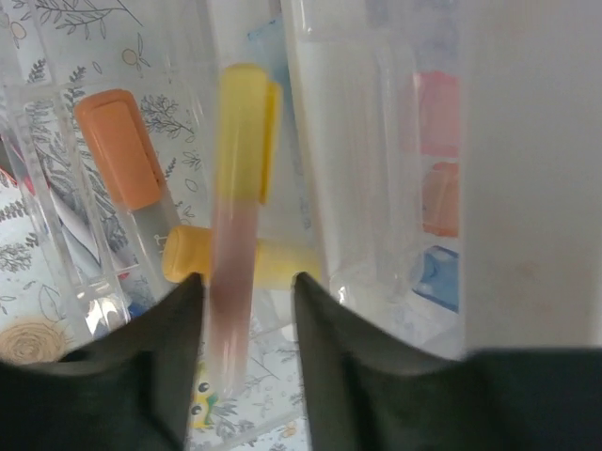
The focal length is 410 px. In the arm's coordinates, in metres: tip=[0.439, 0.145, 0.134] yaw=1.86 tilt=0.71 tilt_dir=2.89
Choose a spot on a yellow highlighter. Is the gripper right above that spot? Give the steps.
Yellow highlighter: pixel (283, 260)
Spot straight below the gripper: (168, 208)
Offset right in the image ~ 0.033 m
Offset up in the image ~ -0.010 m
Image right, in the arm's axes = (cos(yaw), sin(yaw)) = (cos(1.86), sin(1.86)) = (-0.285, 0.958)
Image up, in the arm's axes = (-sin(yaw), cos(yaw)) = (-0.958, -0.285)
Move = offset right * image right + offset up * image up = 0.033 * (-0.285, 0.958) + (-0.010) * (-0.958, -0.285) = (0.000, 0.034) m
Target = tip + move = (0.439, 0.145) + (0.000, 0.034) = (0.439, 0.179) m
Distance to move = sqrt(0.000**2 + 0.034**2) = 0.034 m
Lined up (within 0.02 m)? 0.034 >= 0.02, so no
